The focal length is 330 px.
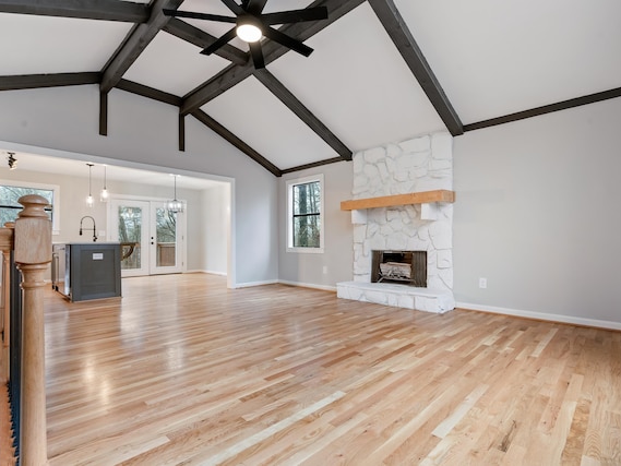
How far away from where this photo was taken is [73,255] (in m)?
4.86

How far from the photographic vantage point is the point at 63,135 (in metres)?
4.45

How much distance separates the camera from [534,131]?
3.87 meters

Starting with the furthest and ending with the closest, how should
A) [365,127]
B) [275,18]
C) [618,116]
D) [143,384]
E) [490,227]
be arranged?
[365,127] → [490,227] → [618,116] → [275,18] → [143,384]

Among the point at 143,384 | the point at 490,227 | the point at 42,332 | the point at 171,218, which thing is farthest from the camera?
the point at 171,218

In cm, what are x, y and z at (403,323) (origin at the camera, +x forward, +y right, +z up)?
(367, 103, -100)

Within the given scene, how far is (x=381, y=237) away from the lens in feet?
17.4

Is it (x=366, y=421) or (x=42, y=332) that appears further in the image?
(x=366, y=421)

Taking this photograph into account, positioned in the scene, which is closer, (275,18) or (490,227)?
(275,18)

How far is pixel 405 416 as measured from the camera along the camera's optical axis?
1.78m

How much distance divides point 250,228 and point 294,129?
216 centimetres

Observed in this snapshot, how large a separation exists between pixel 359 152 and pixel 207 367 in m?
4.22

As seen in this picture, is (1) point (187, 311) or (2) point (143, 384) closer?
(2) point (143, 384)

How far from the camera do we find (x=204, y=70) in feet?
15.6

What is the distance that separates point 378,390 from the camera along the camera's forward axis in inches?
81.8

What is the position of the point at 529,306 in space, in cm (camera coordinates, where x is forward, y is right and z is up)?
(390, 259, -86)

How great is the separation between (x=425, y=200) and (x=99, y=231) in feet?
24.9

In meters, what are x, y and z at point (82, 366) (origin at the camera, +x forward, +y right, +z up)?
(2.51, -1.70, -1.00)

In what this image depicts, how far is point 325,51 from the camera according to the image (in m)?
4.04

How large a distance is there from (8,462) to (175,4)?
359 centimetres

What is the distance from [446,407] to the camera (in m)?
1.87

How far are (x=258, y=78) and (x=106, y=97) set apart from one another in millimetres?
2190

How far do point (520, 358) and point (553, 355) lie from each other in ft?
1.08
